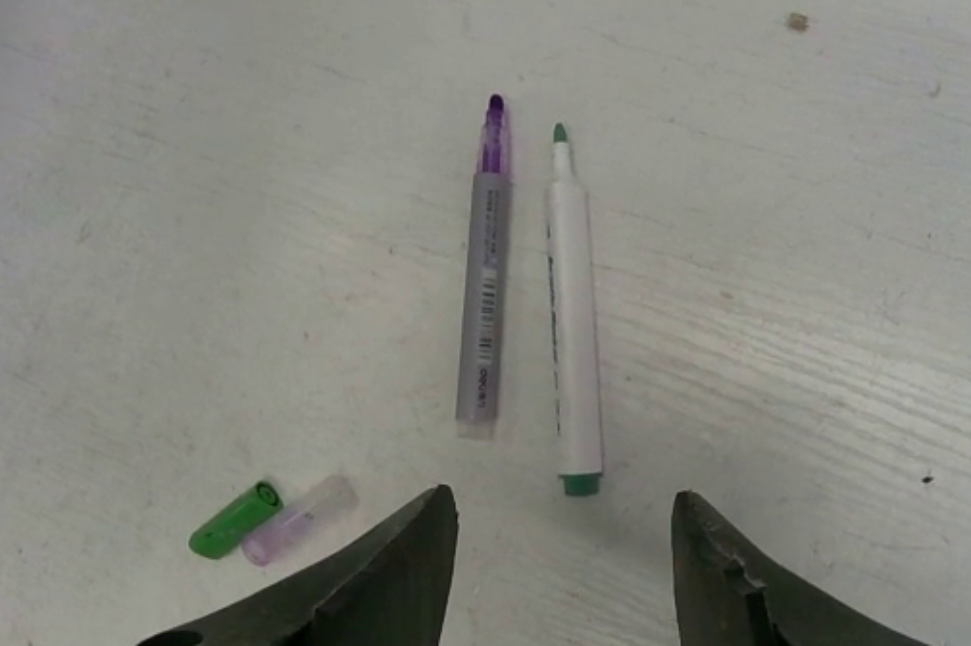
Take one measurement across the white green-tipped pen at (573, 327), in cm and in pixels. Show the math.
Actual size ≈ 11.3 cm
Edge pixels: (561, 123), (583, 496)
Size in pixels = √((583 - 561)² + (496 - 123)²) = 374 px
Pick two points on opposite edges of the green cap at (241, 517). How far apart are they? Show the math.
Actual size ≈ 3.2 cm
Edge pixels: (197, 553), (275, 491)
Size in pixels = √((275 - 197)² + (553 - 491)²) = 100 px
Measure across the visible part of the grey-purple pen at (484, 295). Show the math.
Actual size ≈ 10.6 cm
Edge pixels: (475, 435), (499, 94)
Size in pixels = √((499 - 475)² + (435 - 94)²) = 342 px
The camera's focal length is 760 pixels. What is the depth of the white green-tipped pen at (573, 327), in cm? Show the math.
Distance = focal length · actual size / size in pixels = 760 · 11.3 / 374 = 23.0 cm
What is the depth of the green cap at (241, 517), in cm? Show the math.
Distance = focal length · actual size / size in pixels = 760 · 3.2 / 100 = 24.3 cm
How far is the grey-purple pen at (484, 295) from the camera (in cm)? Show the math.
Distance = focal length · actual size / size in pixels = 760 · 10.6 / 342 = 23.6 cm
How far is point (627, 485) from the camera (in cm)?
22.8
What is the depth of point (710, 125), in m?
0.223
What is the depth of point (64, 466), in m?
0.271
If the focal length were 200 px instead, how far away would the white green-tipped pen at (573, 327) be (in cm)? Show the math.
Distance = focal length · actual size / size in pixels = 200 · 11.3 / 374 = 6.0 cm
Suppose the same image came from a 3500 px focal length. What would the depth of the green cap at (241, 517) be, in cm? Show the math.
Distance = focal length · actual size / size in pixels = 3500 · 3.2 / 100 = 112.0 cm
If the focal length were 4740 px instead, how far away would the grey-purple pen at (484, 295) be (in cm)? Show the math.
Distance = focal length · actual size / size in pixels = 4740 · 10.6 / 342 = 146.9 cm
